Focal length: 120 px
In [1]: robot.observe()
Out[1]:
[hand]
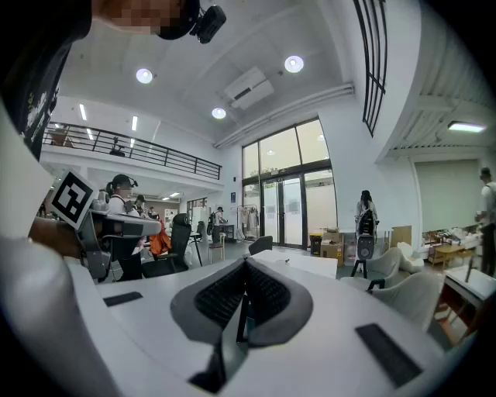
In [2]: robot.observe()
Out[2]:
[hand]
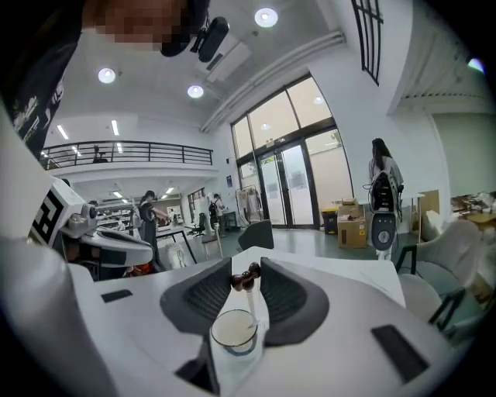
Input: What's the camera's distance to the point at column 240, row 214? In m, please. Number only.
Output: 4.06
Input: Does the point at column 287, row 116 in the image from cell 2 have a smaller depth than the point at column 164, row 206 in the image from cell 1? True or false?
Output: true
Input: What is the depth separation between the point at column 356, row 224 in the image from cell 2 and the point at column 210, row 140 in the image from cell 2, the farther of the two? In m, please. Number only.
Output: 3.30
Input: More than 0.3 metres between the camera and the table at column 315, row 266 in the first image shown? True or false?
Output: true
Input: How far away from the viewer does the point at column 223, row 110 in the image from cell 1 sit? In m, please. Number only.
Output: 3.49
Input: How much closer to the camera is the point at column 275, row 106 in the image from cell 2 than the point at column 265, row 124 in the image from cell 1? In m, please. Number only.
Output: 0.98
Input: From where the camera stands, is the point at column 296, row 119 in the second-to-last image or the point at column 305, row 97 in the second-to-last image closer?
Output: point at column 305, row 97 in the second-to-last image
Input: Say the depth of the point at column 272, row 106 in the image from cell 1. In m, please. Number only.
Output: 3.54
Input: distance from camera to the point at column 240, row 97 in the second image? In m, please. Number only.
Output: 3.24
